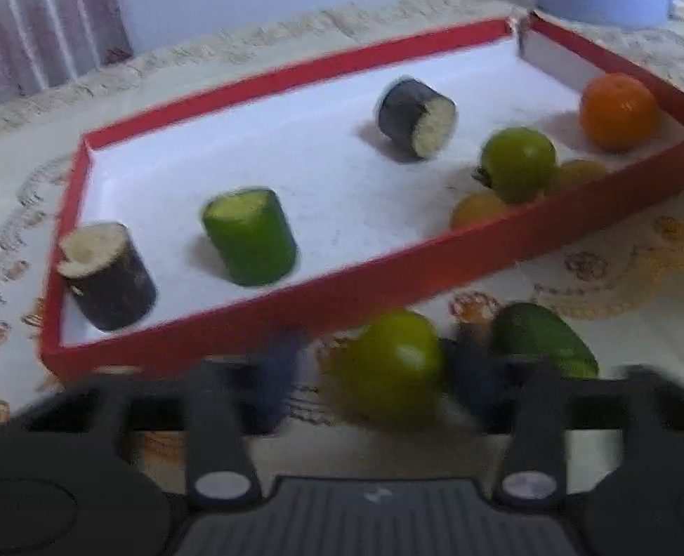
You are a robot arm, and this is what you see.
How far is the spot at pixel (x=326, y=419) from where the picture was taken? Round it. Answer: 7 inches.
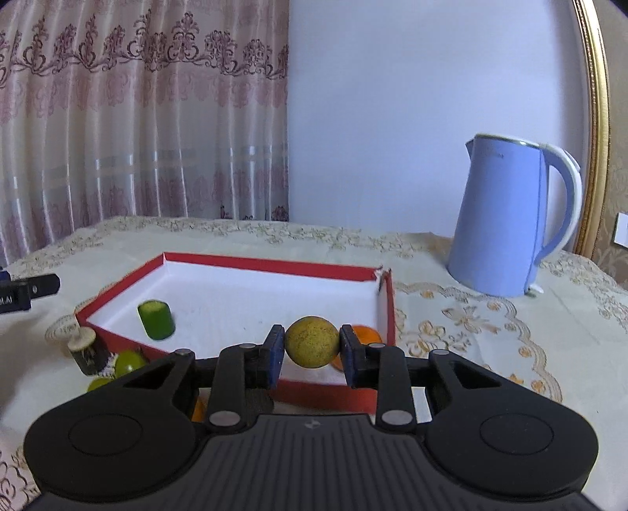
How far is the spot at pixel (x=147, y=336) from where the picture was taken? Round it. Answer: 11 inches.
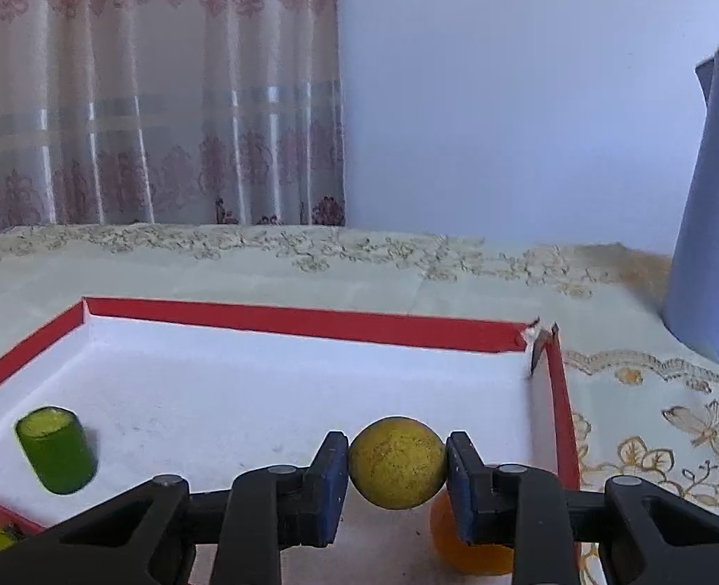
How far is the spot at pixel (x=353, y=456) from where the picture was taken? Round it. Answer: 5 inches.
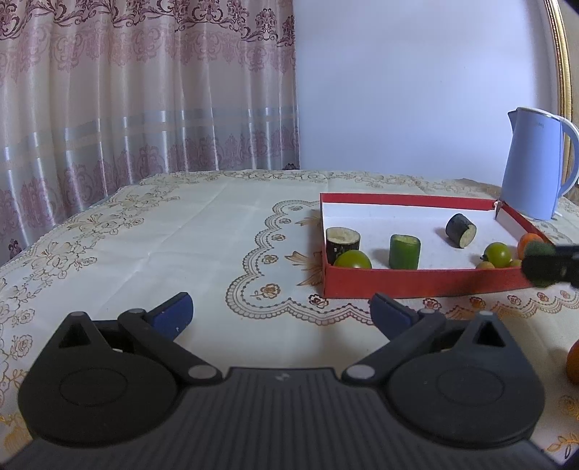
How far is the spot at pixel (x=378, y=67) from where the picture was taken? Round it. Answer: 38 inches.
